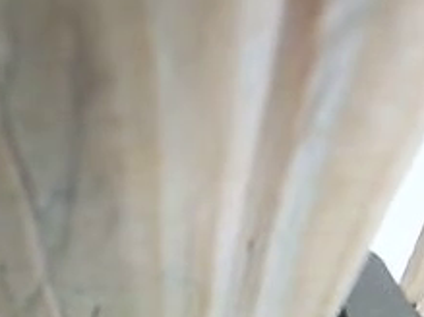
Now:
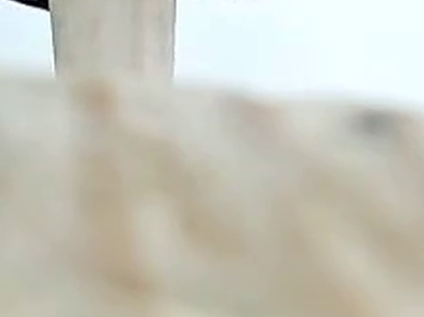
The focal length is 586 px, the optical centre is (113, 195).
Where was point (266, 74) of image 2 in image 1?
hidden
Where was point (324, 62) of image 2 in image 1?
hidden
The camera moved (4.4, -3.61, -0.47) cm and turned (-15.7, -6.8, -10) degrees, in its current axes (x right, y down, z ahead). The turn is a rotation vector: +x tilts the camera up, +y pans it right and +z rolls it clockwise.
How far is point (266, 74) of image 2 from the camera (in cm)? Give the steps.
Same point in image 1: hidden, so can't triangulate
Depth by eye ~ 51.9 cm
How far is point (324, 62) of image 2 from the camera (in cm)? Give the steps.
Same point in image 1: hidden, so can't triangulate
Depth by eye ~ 55.2 cm
